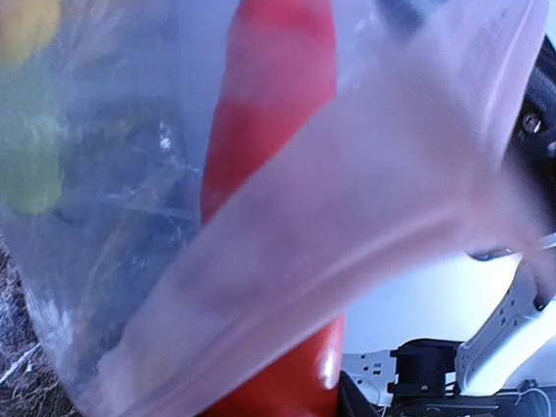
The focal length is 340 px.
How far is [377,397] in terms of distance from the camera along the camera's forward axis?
332 millimetres

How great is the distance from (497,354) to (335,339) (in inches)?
11.10

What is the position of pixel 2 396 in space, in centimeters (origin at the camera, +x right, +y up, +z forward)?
(-24.8, -17.3, 19.8)

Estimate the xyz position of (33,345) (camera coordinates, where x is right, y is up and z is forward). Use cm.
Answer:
(-23.4, -13.2, 24.5)

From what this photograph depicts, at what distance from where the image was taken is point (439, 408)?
302mm

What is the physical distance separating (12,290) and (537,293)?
439mm

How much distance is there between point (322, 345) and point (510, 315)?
257 millimetres

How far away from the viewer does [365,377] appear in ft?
1.16

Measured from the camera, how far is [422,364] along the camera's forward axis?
0.34 metres

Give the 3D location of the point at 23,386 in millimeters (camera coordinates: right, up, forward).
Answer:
(-241, -172, 225)

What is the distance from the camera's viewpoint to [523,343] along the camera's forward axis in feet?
0.75

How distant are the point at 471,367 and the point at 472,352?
0.02 meters

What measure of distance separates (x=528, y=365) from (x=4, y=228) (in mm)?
918

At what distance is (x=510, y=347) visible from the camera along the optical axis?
0.778 ft

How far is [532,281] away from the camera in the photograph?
213mm

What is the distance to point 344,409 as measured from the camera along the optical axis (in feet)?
0.24

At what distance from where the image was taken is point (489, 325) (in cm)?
26.6
